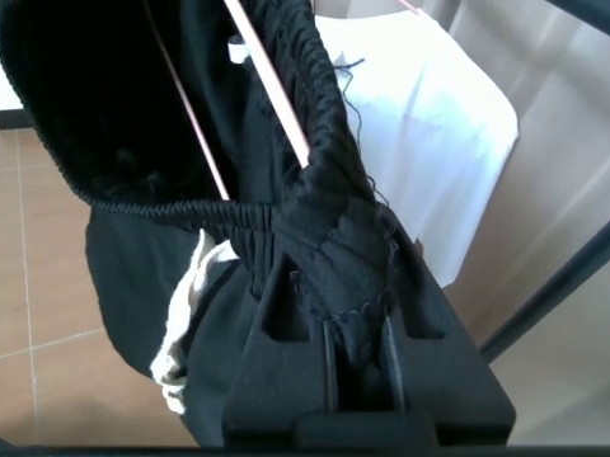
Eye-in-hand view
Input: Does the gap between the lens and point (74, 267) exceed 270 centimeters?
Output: no
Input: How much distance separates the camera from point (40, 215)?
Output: 151.6 centimeters.
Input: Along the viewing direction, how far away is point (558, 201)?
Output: Roughly 61.0 centimeters from the viewpoint.
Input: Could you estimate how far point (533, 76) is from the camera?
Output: I'd say 57.6 centimeters.
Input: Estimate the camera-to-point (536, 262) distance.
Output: I'd estimate 68.1 centimeters.
